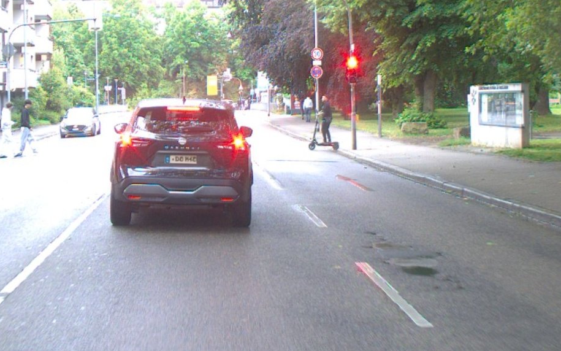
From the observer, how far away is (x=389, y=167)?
26.3 meters

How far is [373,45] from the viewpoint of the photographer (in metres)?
55.9

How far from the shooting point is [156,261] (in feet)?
32.3

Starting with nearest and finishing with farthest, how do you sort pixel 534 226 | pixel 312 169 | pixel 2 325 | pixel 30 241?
pixel 2 325
pixel 30 241
pixel 534 226
pixel 312 169

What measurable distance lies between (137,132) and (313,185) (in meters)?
8.54

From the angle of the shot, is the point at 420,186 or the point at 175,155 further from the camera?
the point at 420,186

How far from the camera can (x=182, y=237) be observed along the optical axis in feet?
38.9

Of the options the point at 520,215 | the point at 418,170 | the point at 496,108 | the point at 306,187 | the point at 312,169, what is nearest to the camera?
the point at 520,215

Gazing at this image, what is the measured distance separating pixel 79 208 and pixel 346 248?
5300 millimetres

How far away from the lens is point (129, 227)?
40.3 feet

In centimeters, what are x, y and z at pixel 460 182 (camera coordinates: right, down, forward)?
(347, 12, 1953)

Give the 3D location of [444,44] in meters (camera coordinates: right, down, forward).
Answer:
(7.50, -5.72, 45.71)

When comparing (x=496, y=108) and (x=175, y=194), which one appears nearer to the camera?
(x=175, y=194)

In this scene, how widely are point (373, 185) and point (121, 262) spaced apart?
1110 centimetres

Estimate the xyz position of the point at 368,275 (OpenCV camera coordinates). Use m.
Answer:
(0.81, 0.88, 9.39)

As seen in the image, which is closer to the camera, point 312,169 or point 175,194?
point 175,194

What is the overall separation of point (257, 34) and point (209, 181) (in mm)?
58778

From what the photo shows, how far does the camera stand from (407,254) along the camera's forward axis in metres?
10.7

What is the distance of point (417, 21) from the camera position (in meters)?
45.1

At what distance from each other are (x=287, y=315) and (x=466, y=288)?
201 cm

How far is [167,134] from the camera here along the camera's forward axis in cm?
1203

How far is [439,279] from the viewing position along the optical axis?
9.33m

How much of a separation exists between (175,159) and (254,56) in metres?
56.1
